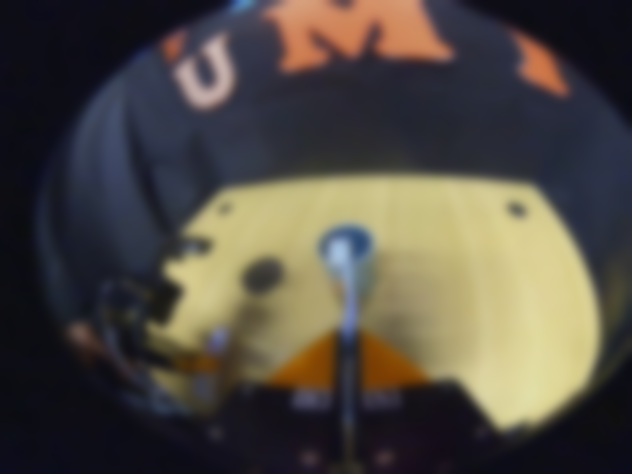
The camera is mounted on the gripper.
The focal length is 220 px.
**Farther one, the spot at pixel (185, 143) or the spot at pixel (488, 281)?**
spot at pixel (185, 143)

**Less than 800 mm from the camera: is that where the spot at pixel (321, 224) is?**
yes

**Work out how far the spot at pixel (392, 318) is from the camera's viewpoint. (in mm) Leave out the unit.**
264

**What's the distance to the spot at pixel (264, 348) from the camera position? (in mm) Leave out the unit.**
280

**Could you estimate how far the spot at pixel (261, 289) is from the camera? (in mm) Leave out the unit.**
373

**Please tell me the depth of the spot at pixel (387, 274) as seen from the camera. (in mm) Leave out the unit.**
327

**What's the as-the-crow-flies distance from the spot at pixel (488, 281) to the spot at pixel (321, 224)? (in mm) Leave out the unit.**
366

